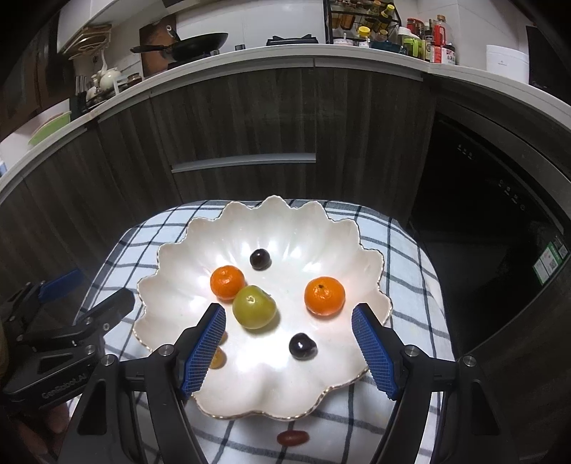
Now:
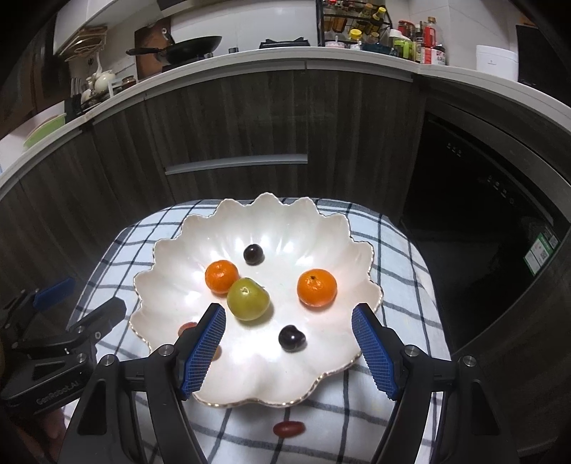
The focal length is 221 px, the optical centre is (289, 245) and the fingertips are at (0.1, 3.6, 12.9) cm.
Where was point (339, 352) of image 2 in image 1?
[347, 364]
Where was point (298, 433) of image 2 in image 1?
[302, 442]
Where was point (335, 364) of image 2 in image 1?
[342, 377]
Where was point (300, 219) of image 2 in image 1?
[308, 223]
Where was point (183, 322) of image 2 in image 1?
[186, 326]
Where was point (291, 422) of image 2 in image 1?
[295, 431]
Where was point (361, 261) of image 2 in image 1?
[370, 270]
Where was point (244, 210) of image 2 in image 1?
[251, 214]
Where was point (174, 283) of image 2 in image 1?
[178, 288]
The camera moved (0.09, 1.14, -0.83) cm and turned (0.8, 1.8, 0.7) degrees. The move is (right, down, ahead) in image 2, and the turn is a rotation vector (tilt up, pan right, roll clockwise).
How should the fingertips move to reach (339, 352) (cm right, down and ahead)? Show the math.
In image 1: (347, 364)
Lens distortion: too large to triangulate
Estimated depth ≈ 17.5 cm
Right of the camera ≈ 4.5 cm
Down from the camera ≈ 9.5 cm
Offset = (right, down, depth) − fingertips = (4.5, 9.5, 17.5) − (0.1, 3.6, 12.9) = (4.4, 5.9, 4.6) cm
Between the fingers? no
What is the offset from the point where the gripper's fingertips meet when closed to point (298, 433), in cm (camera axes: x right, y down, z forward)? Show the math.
In image 1: (302, 442)
Lens distortion: too large to triangulate
Estimated depth ≈ 15.0 cm
Right of the camera ≈ 0.9 cm
Down from the camera ≈ 17.5 cm
Offset = (right, down, depth) − fingertips = (0.9, 17.5, 15.0) − (0.1, 3.6, 12.9) = (0.8, 13.9, 2.1) cm
Between the fingers? no
